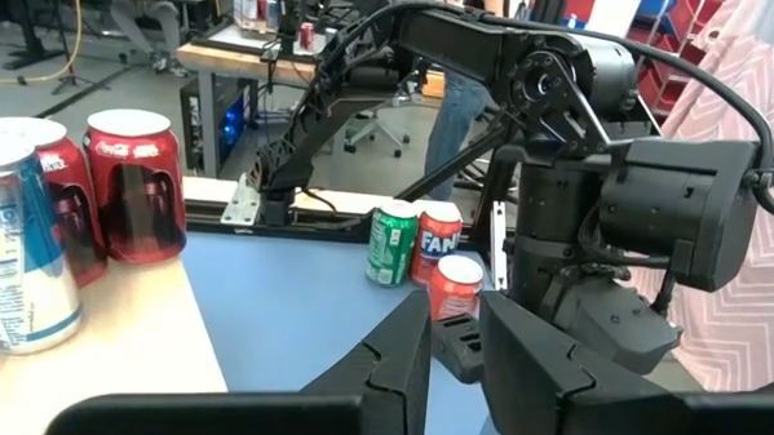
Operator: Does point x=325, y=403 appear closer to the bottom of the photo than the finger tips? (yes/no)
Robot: yes
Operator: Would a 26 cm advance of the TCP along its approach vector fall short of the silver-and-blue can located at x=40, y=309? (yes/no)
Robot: no
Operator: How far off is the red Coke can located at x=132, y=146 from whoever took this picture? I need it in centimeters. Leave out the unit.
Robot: 30.3
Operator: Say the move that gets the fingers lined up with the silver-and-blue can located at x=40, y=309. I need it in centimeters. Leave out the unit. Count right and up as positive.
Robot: -24.3, -7.4
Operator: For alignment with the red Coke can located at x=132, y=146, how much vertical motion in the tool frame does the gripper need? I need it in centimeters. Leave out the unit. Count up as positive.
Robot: +1.4
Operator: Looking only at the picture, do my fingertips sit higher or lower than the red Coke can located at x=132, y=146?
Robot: lower
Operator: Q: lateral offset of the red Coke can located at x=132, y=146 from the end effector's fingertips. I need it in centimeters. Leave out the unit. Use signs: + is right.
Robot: -21.9
